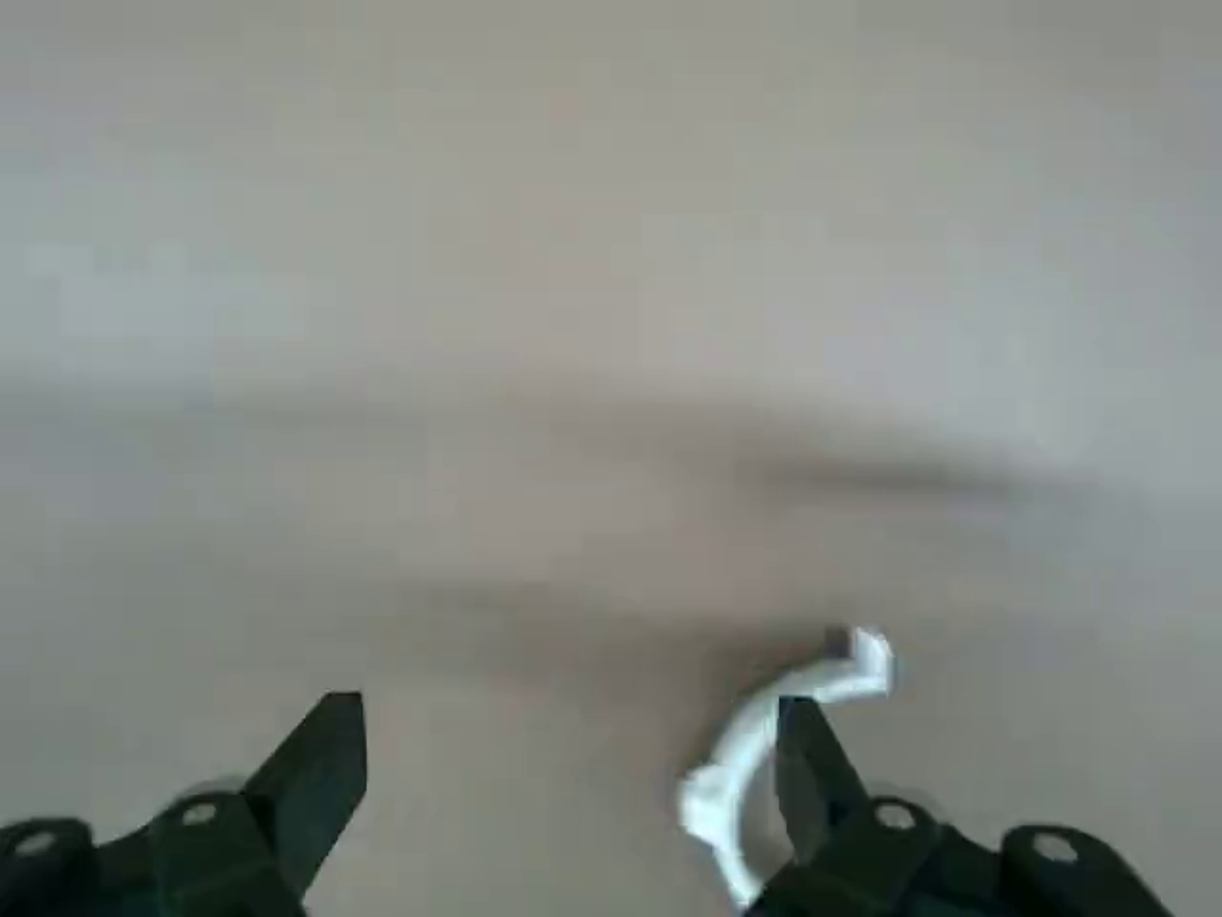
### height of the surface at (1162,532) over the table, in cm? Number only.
0.0

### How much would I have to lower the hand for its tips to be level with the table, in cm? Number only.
13.9

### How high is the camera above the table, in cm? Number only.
29.0

